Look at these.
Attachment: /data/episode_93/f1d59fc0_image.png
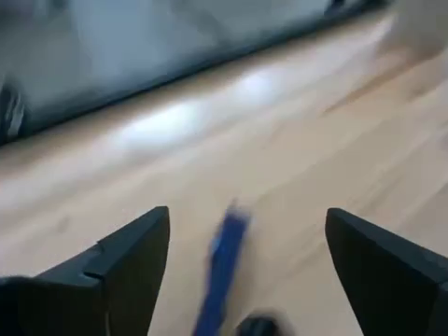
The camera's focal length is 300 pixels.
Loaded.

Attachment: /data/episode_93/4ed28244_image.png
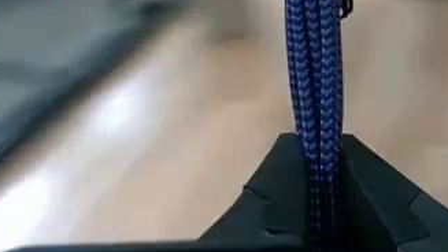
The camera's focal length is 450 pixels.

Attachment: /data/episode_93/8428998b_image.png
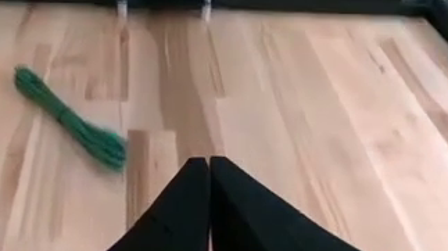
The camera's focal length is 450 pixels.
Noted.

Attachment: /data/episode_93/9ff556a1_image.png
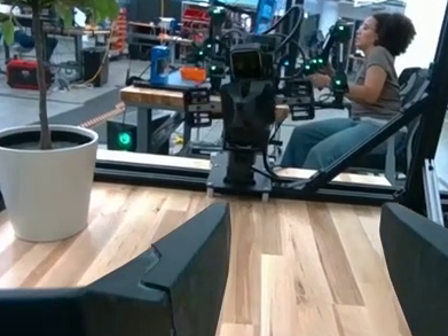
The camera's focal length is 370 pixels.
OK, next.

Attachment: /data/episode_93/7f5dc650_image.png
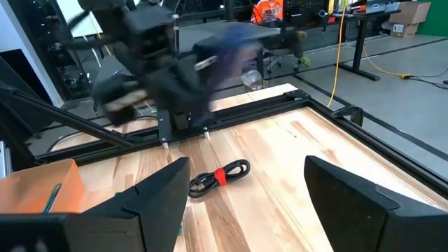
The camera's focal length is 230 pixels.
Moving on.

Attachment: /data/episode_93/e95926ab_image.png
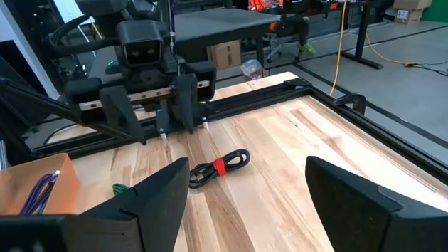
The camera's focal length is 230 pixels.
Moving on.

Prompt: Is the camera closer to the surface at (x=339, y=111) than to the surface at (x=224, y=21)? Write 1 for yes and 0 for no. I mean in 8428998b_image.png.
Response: 1

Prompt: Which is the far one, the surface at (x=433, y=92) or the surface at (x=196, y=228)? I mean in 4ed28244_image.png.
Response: surface at (x=433, y=92)

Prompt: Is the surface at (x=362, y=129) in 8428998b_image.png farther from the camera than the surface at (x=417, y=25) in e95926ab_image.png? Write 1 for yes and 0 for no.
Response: 0

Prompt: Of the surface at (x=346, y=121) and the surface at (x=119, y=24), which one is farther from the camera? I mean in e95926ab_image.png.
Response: surface at (x=346, y=121)

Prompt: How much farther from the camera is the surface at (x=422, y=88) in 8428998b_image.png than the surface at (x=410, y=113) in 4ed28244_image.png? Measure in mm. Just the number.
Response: 109

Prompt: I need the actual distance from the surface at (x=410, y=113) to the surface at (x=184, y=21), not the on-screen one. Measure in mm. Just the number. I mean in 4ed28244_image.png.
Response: 356

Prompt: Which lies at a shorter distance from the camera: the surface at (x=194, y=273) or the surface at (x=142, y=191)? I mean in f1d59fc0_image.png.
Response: surface at (x=194, y=273)

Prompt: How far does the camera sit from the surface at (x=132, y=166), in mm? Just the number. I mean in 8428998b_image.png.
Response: 378

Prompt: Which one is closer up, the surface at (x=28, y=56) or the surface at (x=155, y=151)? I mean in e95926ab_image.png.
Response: surface at (x=155, y=151)

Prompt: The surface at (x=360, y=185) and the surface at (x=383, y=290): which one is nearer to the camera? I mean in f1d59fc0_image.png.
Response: surface at (x=383, y=290)

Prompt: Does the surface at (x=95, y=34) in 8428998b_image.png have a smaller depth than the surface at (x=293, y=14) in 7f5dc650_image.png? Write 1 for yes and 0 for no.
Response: 1

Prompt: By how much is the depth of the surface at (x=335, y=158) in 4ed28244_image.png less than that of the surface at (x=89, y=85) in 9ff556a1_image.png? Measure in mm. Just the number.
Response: 5852

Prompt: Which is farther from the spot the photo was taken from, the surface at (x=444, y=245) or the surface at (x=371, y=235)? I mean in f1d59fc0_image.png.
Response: surface at (x=444, y=245)

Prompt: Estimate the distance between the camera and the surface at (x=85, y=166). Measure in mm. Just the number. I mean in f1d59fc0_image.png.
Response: 294

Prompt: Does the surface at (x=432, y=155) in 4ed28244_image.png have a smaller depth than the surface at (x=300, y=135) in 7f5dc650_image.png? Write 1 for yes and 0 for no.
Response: 1

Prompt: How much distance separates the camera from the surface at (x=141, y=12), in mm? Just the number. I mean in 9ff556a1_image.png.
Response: 5285

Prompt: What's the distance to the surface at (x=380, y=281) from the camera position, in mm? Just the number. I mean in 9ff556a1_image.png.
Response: 506

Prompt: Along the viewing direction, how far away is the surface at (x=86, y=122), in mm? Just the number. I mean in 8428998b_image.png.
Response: 392

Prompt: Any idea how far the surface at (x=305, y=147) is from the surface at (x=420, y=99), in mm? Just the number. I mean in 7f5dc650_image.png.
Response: 2403

